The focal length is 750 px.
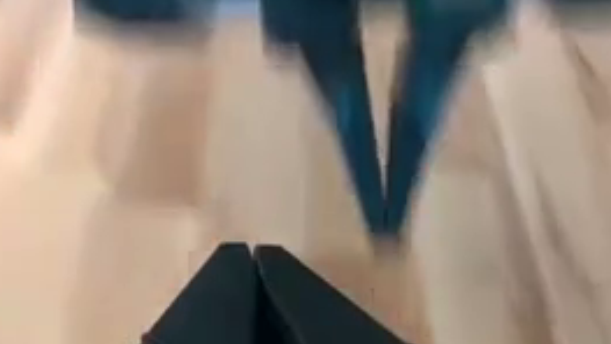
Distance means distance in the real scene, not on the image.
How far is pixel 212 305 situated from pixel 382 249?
0.23 metres

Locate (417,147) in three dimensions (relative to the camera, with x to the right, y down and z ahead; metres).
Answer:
(0.033, -0.008, 0.238)

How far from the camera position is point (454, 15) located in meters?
0.22

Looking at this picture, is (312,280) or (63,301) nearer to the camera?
(312,280)

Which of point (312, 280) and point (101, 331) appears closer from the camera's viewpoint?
point (312, 280)

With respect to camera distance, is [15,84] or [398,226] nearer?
[398,226]

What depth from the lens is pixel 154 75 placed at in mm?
375

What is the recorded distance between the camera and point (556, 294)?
299 millimetres

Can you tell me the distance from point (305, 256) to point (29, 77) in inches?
6.87

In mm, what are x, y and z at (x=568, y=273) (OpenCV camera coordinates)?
(99, 38, 305)

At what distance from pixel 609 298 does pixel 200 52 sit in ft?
0.72

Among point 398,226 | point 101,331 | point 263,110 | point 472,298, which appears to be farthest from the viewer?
point 263,110

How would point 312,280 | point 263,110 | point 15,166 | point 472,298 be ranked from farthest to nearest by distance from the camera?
1. point 263,110
2. point 15,166
3. point 472,298
4. point 312,280

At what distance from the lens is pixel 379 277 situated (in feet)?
0.97

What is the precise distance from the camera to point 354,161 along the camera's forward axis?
0.24 metres

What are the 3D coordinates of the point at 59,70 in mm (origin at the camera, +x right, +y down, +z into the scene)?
(-127, -52, 373)

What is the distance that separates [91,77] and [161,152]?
0.07 metres

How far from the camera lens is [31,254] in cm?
29.0

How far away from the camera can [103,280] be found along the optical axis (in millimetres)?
284

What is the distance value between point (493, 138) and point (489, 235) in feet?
0.20

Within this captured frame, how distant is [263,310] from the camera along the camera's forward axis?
0.09m

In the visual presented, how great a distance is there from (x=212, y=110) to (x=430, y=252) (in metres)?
0.12

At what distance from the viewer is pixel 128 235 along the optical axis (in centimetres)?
30.1
